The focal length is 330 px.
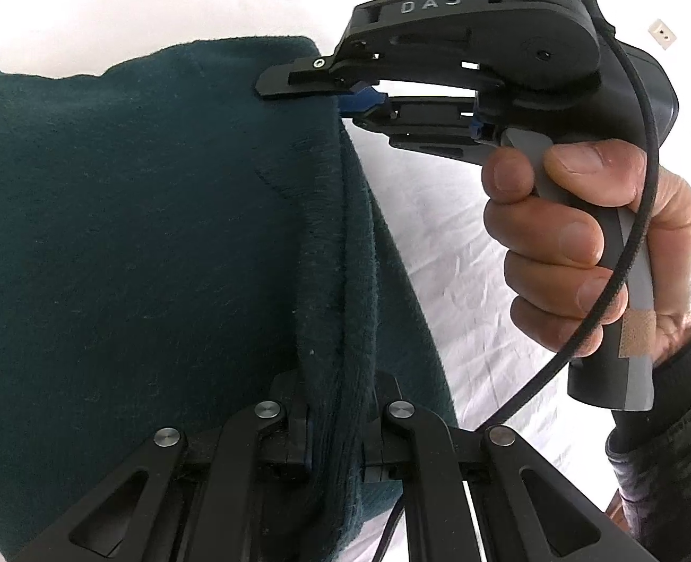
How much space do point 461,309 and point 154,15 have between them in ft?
1.18

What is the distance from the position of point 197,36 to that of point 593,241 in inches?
11.61

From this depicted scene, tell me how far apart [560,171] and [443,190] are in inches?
4.68

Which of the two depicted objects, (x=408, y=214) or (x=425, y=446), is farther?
(x=408, y=214)

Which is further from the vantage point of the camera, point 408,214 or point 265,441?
point 408,214

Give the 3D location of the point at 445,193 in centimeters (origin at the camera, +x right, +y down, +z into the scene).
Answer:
(7.1, -6.1, 21.9)

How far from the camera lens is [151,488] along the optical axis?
53 mm

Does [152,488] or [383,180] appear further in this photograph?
[383,180]

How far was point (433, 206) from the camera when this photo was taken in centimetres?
21.4

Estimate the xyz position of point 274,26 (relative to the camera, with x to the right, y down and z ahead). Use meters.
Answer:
(-0.062, -0.226, 0.222)

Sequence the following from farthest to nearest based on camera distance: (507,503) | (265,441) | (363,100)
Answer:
(363,100), (265,441), (507,503)

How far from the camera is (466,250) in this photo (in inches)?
8.49

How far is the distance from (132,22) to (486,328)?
1.282 feet

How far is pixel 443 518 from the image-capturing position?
49 millimetres

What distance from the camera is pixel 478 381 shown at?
0.688 ft

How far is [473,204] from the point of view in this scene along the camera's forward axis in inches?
8.85

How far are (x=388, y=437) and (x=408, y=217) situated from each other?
155 mm

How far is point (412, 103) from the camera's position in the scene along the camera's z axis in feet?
0.51

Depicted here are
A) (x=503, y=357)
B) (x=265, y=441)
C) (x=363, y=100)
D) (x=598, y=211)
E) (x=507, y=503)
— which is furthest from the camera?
(x=503, y=357)

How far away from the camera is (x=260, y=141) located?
0.14 m

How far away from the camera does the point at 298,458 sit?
0.235 ft

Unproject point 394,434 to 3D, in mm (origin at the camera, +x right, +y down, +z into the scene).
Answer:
(13, 41, 79)

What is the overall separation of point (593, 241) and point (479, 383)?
144mm
